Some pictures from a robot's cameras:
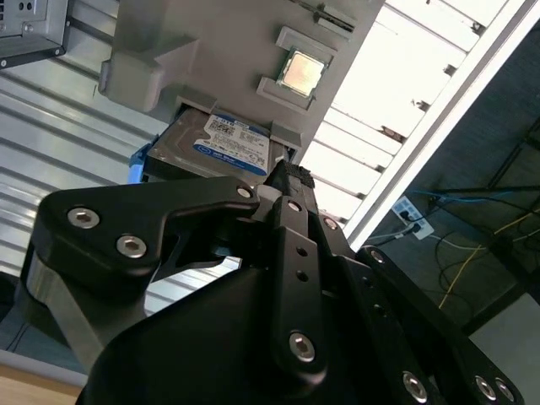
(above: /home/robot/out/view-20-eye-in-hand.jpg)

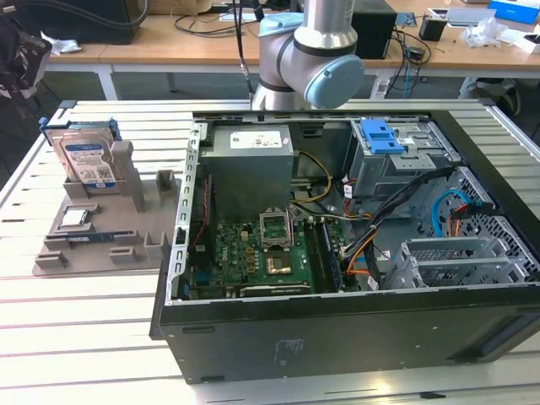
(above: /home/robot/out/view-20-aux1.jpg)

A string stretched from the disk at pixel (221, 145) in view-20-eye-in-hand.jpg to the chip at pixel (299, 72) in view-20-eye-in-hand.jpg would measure 11 cm.
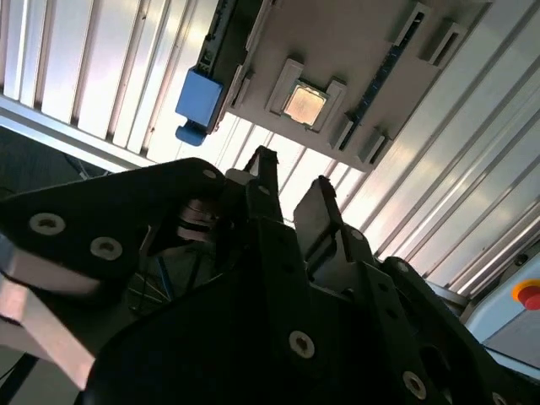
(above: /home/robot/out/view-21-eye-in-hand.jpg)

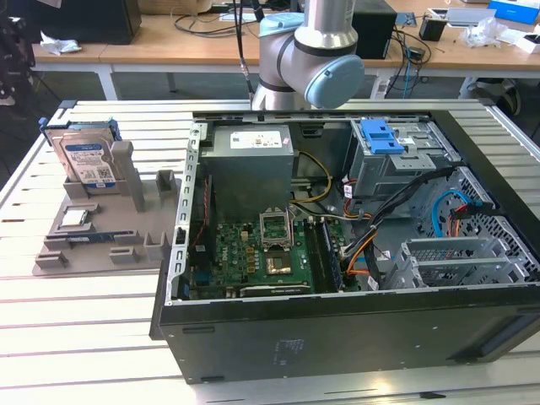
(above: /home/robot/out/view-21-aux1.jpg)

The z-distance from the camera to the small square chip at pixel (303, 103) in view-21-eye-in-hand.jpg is 33 cm.
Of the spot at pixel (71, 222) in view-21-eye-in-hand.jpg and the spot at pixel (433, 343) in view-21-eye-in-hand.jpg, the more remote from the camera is the spot at pixel (433, 343) in view-21-eye-in-hand.jpg.
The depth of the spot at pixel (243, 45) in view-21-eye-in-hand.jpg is 18 cm.
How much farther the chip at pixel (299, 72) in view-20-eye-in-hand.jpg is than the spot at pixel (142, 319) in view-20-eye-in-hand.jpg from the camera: 24 cm.
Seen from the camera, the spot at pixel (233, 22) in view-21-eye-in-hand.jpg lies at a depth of 17 cm.
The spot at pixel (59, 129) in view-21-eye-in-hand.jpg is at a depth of 37 cm.
